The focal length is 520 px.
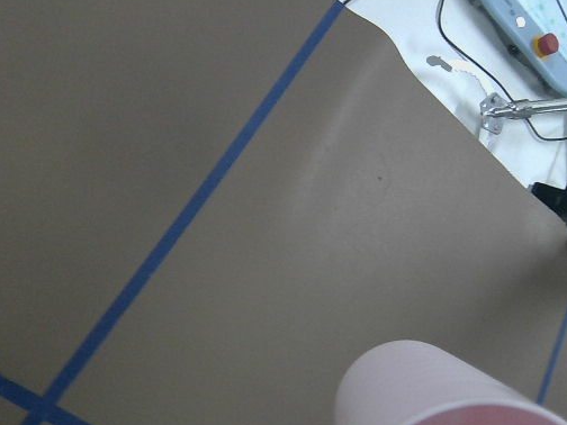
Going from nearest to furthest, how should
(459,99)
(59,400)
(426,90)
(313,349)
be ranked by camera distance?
(59,400)
(313,349)
(426,90)
(459,99)

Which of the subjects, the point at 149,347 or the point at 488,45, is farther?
the point at 488,45

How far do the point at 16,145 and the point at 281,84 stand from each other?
202 mm

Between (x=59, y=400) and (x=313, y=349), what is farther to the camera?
(x=313, y=349)

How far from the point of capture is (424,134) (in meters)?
0.497

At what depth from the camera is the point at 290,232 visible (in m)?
0.411

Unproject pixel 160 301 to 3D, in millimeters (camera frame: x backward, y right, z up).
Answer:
(-355, -83, -60)

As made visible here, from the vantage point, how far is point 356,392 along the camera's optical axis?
19.8cm

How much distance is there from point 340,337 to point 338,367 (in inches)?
0.89

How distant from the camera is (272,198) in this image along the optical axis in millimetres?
409

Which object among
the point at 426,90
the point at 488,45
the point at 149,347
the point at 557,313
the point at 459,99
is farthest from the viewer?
the point at 488,45

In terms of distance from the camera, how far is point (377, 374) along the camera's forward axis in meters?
0.198

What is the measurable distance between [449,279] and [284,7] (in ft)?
0.930

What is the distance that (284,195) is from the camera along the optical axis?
0.414 m

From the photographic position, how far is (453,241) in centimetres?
49.0

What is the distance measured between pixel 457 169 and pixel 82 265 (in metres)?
0.353

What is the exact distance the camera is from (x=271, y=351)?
38.5 cm

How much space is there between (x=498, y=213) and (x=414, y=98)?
147mm

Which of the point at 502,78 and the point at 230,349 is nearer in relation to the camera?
the point at 230,349

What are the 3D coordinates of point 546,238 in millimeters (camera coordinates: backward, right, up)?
(-552, 283, -28)

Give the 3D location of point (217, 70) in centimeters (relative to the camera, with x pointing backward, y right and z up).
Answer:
(-40.8, -5.0, 10.9)

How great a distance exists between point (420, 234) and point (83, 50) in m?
0.310

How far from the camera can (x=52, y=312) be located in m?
0.324
